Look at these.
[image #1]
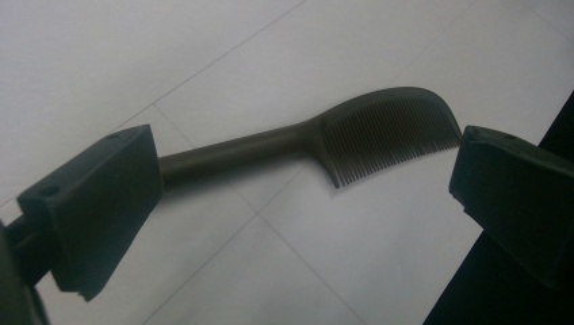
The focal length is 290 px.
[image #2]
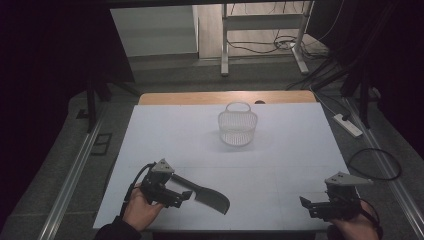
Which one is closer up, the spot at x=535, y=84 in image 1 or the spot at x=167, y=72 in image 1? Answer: It's the spot at x=167, y=72 in image 1.
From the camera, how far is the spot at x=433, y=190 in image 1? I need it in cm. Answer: 18.9 cm or so.
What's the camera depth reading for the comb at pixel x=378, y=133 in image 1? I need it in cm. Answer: 18.9 cm.
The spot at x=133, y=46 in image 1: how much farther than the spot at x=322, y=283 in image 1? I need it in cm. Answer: Around 3.0 cm deeper.
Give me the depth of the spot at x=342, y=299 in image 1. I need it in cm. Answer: Close to 16.0 cm.
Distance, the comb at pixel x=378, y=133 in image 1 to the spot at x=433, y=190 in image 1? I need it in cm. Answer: Best guess: 5.2 cm.
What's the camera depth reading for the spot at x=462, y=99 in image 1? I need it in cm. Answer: Maybe 21.7 cm.
